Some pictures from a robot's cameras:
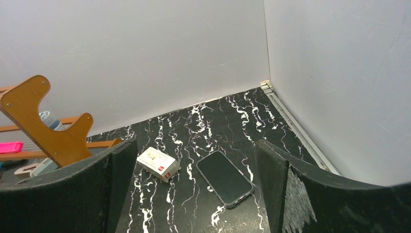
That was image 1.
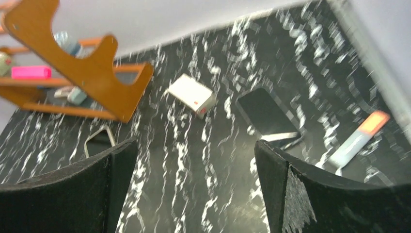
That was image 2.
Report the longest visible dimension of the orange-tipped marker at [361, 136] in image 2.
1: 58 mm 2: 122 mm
2
